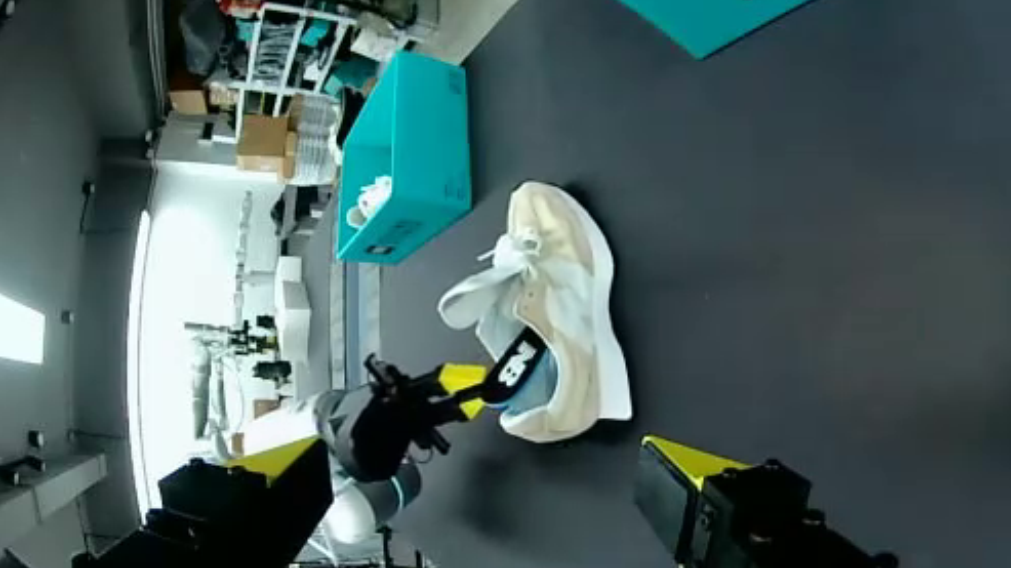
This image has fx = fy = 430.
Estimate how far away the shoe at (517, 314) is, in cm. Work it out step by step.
True size: about 16.2 cm
Endpoints: (447, 324), (608, 303)
Size in the image = sqrt((608 - 447)^2 + (324 - 303)^2) = 162 px
Depth = focal length * true size / size in the image = 430 * 16.2 / 162 = 43.0 cm
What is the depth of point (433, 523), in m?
0.760
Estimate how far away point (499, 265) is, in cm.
41.9
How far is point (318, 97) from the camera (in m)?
2.925
